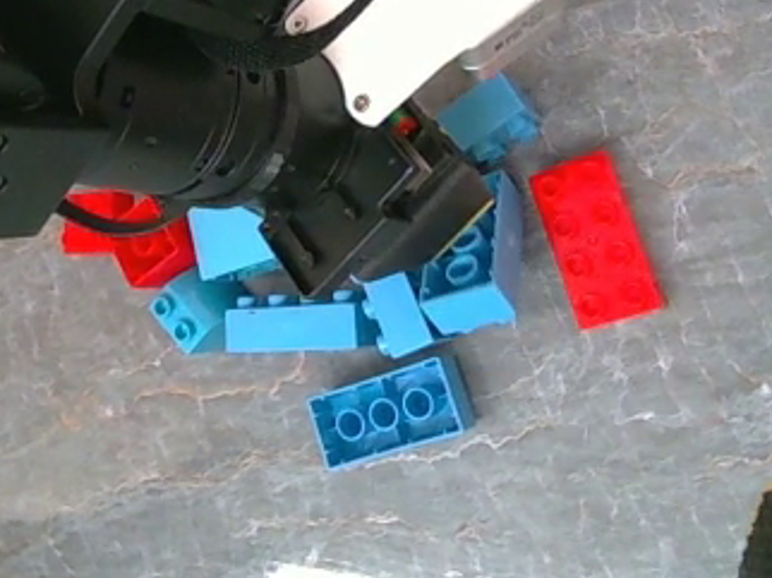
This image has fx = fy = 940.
> Which would survive longer if the image were gradually cropped from the left: the light blue brick at 418,404 or the small light-blue studded plastic brick at 257,324?
1. the small light-blue studded plastic brick 2. the light blue brick
2. the light blue brick
> Suppose the gripper grabbed at its current spot and missed the light blue brick at 418,404; from the camera's view, was the light blue brick at 418,404 to the right or left of the miss?
1. left 2. right
2. right
